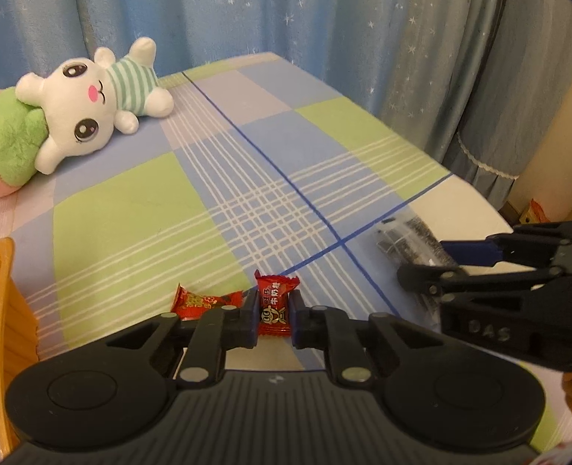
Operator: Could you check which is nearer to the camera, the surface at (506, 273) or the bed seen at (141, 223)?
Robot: The surface at (506, 273), I think.
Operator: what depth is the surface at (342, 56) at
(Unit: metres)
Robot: Its depth is about 0.613 m.
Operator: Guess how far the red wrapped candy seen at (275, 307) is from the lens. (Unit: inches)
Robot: Maybe 5.6 in.
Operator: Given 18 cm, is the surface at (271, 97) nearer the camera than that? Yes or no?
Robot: No
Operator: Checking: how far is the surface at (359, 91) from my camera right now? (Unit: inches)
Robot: The depth is 26.4 in.
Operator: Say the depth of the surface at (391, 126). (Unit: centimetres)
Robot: Depth: 102.5 cm.
